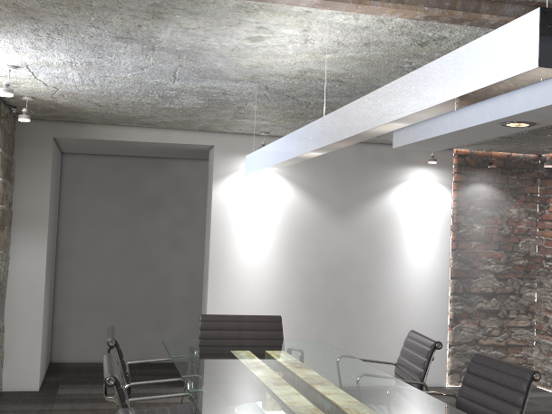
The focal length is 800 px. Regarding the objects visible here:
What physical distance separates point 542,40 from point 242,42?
88.8 inches

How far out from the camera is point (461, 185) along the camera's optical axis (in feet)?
23.1

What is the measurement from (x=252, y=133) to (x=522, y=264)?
8.07 feet

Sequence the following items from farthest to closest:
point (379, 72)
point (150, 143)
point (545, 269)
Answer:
point (150, 143) > point (545, 269) > point (379, 72)

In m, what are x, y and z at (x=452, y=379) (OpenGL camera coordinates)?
(1.56, -1.52, -7.04)

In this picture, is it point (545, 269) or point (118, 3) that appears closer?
point (118, 3)

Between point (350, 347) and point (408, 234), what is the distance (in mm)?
1125

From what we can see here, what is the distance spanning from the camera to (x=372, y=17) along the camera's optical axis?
3057mm

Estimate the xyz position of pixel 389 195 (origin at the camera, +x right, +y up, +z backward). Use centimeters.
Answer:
(101, 10, -711)

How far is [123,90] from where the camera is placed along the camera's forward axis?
4958 mm

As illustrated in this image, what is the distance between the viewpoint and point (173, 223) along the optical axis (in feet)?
26.5

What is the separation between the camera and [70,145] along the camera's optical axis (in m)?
7.14

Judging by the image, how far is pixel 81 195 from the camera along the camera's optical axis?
7.89 m

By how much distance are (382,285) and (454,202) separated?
100 cm

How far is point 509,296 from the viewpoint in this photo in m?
6.11

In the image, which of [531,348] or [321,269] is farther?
[321,269]

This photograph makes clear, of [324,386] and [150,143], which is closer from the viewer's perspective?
[324,386]

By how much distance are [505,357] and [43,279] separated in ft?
12.1

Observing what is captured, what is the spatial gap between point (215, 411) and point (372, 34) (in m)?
1.65

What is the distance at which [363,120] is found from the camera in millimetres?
2457

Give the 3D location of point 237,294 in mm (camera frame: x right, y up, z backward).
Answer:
(-325, -739, -6804)

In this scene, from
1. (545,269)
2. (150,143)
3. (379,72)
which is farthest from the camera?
(150,143)

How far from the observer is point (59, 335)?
25.7 feet
